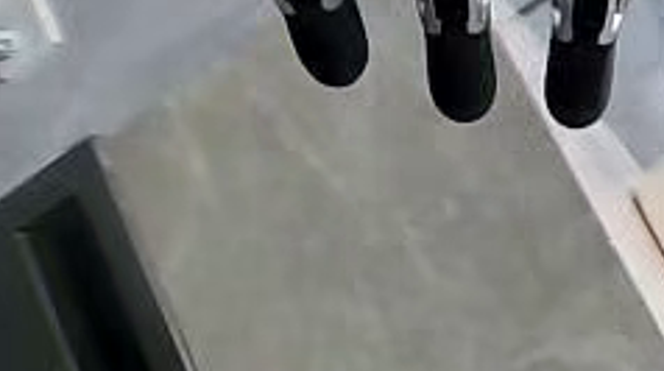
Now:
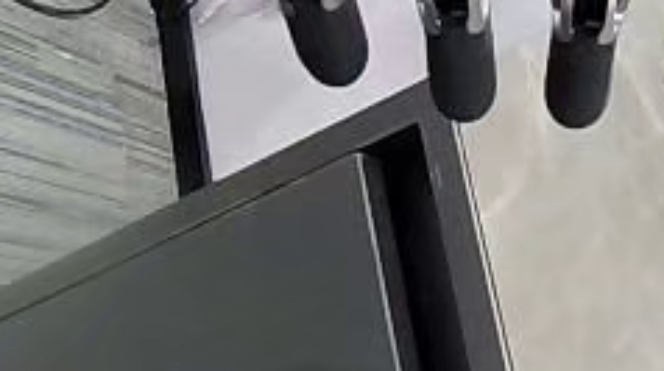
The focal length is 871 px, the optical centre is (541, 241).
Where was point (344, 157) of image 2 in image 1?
[1, 240]
